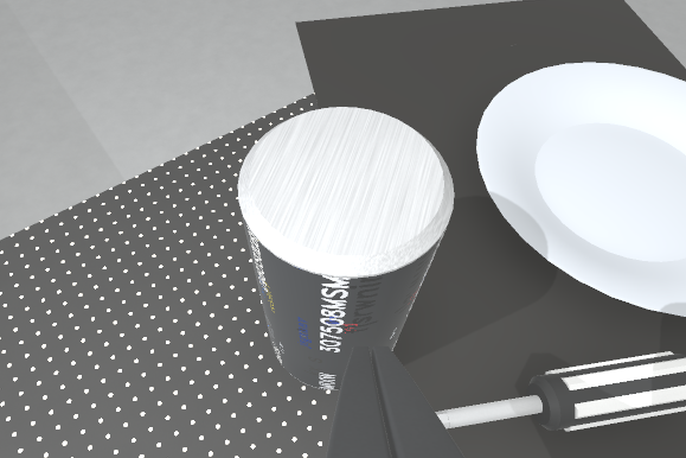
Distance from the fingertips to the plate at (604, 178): twenty-seven centimetres.
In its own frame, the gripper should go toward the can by one centimetre left and two centimetres up.
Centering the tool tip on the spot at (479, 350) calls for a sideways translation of seven centimetres right.
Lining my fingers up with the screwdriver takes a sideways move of eleven centimetres right.
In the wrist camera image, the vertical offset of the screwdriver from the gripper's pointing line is seven centimetres down.
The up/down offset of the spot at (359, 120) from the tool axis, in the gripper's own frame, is five centimetres up.
